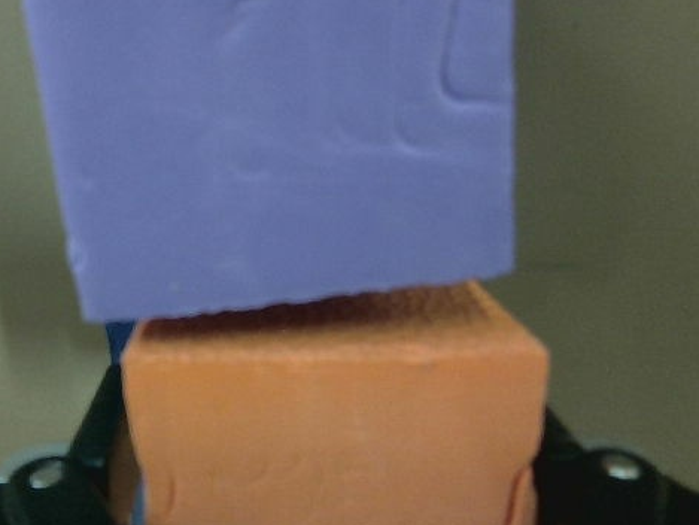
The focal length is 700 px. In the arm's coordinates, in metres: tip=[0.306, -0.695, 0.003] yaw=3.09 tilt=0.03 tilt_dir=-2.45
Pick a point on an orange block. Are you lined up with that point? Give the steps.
Orange block: pixel (339, 448)
Going straight down, the gripper lands at: (311, 389)
Error right in the picture ≈ 0.000 m
Error up in the picture ≈ 0.018 m (as if seen from straight overhead; perspective puts the point's pixel below the landing spot)
Picture right, in the arm's axes = (cos(yaw), sin(yaw)) = (cos(3.09), sin(3.09)) = (-0.999, 0.052)
Picture up, in the arm's axes = (-sin(yaw), cos(yaw)) = (-0.052, -0.999)
Move = error right × picture right + error up × picture up = 0.000 × (-0.999, 0.052) + 0.018 × (-0.052, -0.999) = (-0.001, -0.018) m
Goal = tip + move = (0.306, -0.695) + (-0.001, -0.018) = (0.305, -0.713) m
Length of the move = √((-0.001)² + (-0.018)²) = 0.018 m
Lined up (within 0.02 m)? 0.018 < 0.02, so yes
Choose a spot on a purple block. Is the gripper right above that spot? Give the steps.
Purple block: pixel (279, 88)
Going straight down, the gripper lands at: (311, 389)
Error right in the picture ≈ -0.009 m
Error up in the picture ≈ 0.068 m
Picture right, in the arm's axes = (cos(yaw), sin(yaw)) = (cos(3.09), sin(3.09)) = (-0.999, 0.052)
Picture up, in the arm's axes = (-sin(yaw), cos(yaw)) = (-0.052, -0.999)
Move = error right × picture right + error up × picture up = -0.009 × (-0.999, 0.052) + 0.068 × (-0.052, -0.999) = (0.005, -0.068) m
Goal = tip + move = (0.306, -0.695) + (0.005, -0.068) = (0.311, -0.763) m
Length of the move = √(0.005² + (-0.068)²) = 0.068 m
Lined up (within 0.02 m)? 0.068 ≥ 0.02, so no
